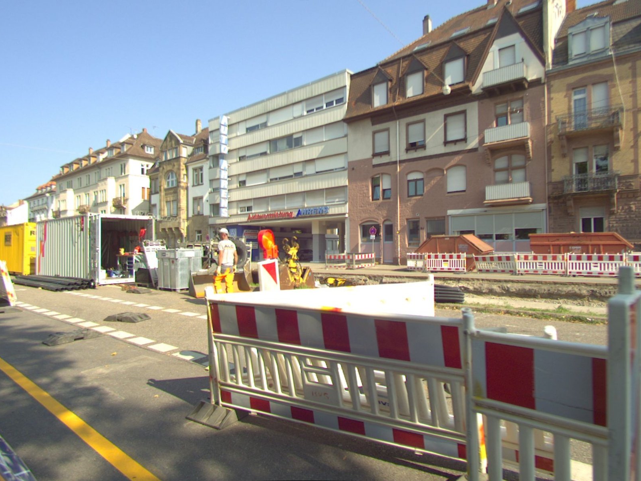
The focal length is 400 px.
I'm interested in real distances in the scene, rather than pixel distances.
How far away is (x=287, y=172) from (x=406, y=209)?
1326cm

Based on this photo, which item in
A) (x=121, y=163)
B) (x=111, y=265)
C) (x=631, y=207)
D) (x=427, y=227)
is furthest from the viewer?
(x=121, y=163)

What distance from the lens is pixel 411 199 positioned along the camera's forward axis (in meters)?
30.1

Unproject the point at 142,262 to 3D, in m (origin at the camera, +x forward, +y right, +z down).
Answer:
(13.66, -6.20, 0.73)

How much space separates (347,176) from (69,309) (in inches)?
1046

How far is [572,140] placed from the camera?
23.7 metres

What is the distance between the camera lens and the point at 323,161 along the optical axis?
116ft

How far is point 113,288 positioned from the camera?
14140 millimetres

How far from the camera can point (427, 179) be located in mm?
29429

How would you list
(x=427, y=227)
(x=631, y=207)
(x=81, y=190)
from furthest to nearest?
(x=81, y=190) > (x=427, y=227) > (x=631, y=207)

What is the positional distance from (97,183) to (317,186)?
4570 cm

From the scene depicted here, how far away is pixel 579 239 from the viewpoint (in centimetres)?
1969

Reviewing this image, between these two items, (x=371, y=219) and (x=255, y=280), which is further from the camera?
(x=371, y=219)

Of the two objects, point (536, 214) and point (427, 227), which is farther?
point (427, 227)

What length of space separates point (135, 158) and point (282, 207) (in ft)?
108

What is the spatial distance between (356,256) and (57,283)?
66.9 ft

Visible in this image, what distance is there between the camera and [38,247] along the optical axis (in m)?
19.7

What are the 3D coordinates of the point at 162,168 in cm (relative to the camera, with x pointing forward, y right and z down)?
(5089, -2049, -906)

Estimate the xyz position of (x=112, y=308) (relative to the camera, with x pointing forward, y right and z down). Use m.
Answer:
(9.56, -5.06, 1.60)

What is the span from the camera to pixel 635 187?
861 inches

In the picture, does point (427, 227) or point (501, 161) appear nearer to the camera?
point (501, 161)

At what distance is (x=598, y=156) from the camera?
23025mm

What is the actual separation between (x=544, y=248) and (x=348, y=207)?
1609cm
